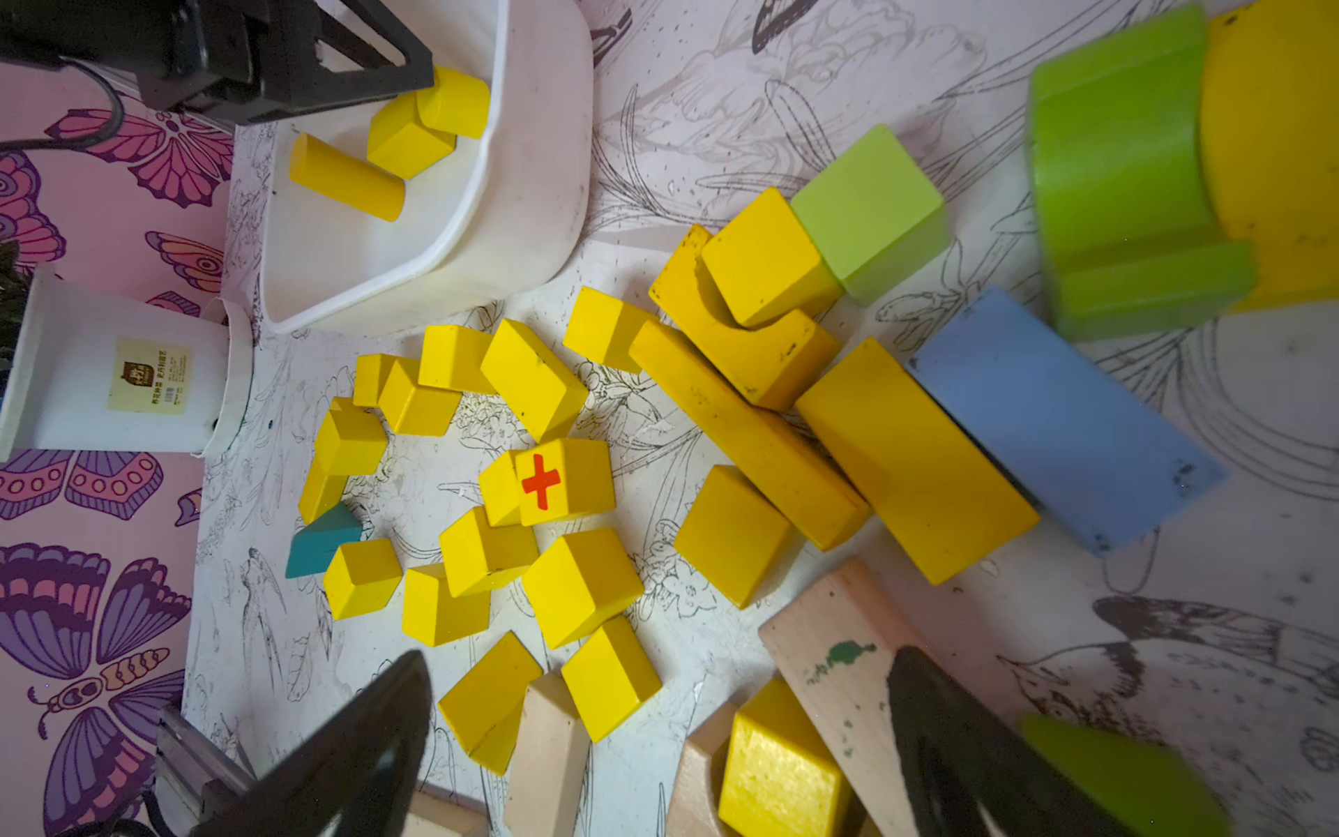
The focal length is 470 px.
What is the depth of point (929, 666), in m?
0.085
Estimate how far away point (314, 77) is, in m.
0.192
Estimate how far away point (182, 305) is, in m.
0.617
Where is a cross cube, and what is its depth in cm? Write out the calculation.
Position in the image: (562, 482)
Opposite edges: (520, 485), (611, 474)
Apparent size = √((611 - 520)² + (485 - 474)²) = 92 px
Actual size ≈ 3.8 cm
Depth = focal length × actual size / apparent size = 470 × 3.8 / 92 = 19.4 cm
